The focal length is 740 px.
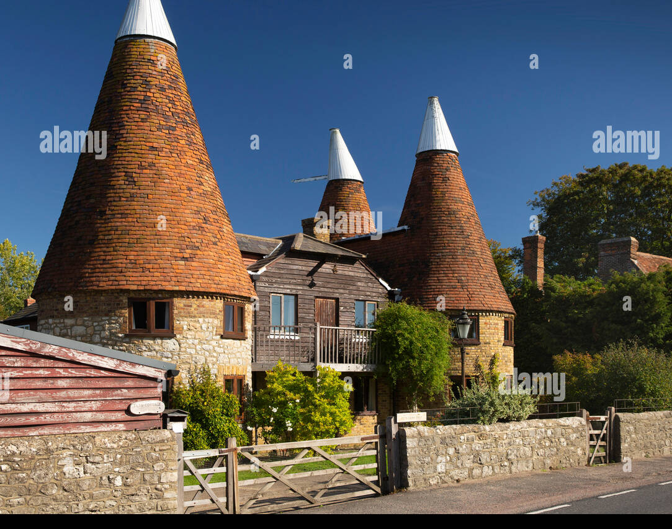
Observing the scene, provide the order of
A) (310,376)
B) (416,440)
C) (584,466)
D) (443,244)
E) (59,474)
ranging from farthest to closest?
(443,244)
(310,376)
(584,466)
(416,440)
(59,474)

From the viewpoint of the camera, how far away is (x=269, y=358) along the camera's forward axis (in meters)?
23.3

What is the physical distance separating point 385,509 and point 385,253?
1813 centimetres

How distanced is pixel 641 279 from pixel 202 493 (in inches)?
971

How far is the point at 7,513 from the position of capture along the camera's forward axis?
34.2ft

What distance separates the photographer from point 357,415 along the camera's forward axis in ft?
85.9

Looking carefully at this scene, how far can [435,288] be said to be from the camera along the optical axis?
27.2 m

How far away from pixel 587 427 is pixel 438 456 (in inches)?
221

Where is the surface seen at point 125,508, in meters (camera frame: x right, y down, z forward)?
(-3.18, 3.69, 11.35)

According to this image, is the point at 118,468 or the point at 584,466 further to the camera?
the point at 584,466

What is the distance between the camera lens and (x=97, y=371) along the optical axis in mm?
11955

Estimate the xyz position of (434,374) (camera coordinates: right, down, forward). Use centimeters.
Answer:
(334, 374, 2513)

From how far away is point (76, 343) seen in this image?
11749 millimetres

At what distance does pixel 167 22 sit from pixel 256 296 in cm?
884

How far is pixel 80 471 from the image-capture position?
11109 millimetres

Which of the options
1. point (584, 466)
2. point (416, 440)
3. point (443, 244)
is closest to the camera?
point (416, 440)

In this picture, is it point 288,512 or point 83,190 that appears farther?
point 83,190

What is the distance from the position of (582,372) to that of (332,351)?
9.26 meters

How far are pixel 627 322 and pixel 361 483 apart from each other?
2105 centimetres

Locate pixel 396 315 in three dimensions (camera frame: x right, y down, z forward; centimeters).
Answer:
(207, 177, 2555)

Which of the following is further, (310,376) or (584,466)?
(310,376)

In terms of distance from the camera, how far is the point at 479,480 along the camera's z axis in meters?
15.6

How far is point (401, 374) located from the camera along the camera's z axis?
2531cm
